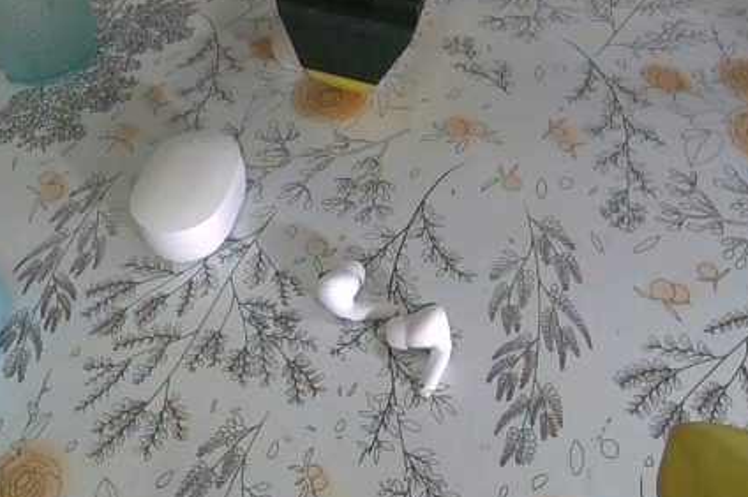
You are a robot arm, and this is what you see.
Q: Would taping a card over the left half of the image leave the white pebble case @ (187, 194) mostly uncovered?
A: no
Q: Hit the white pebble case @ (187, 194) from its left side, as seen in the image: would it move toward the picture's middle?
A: yes
